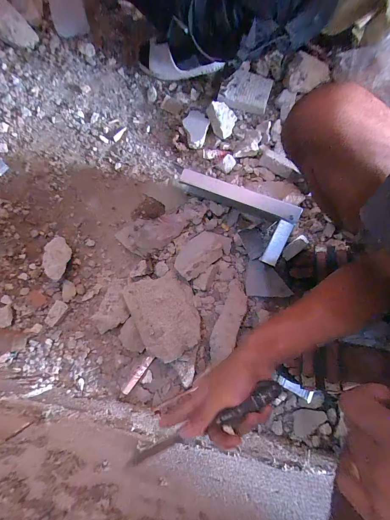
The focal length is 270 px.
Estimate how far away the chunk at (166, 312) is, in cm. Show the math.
Opposite edges: (143, 279), (177, 359)
True size ≈ 20.2 cm
Size in pixels = √((177 − 143)² + (359 − 279)²) = 87 px
Distance from the camera = focal length × true size ÷ size in pixels = 270 × 20.2 ÷ 87 = 62.7 cm
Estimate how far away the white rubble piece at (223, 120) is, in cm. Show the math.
Opposite edges: (221, 102), (221, 139)
True size ≈ 10.2 cm
Size in pixels = 139 − 102 = 37 px
Distance from the camera = focal length × true size ÷ size in pixels = 270 × 10.2 ÷ 37 = 74.4 cm
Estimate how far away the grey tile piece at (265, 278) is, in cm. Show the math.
Opposite edges: (246, 292), (292, 292)
True size ≈ 11.1 cm
Size in pixels = 292 − 246 = 46 px
Distance from the camera = focal length × true size ÷ size in pixels = 270 × 11.1 ÷ 46 = 65.2 cm
